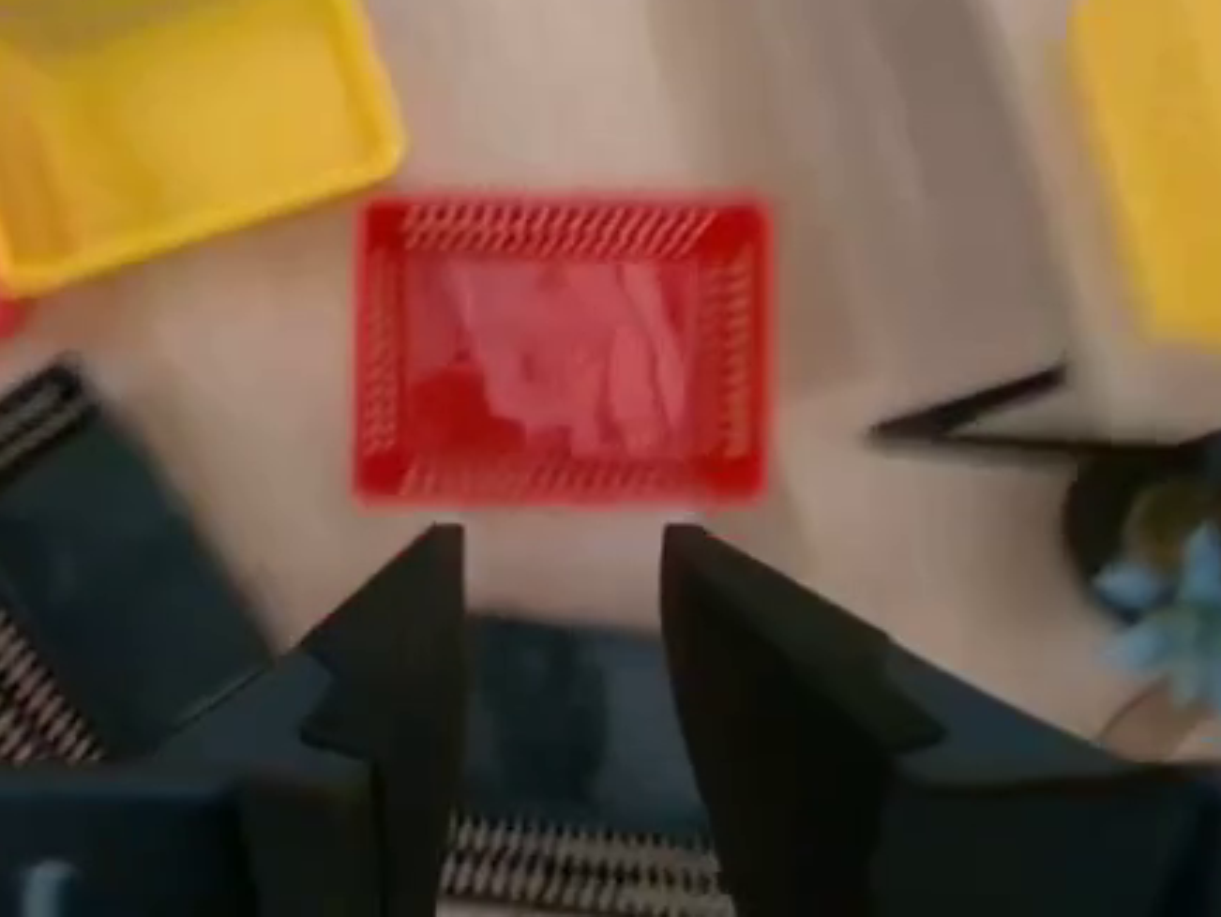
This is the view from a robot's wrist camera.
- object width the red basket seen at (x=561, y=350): 15.9 cm
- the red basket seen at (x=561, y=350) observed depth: 38.0 cm
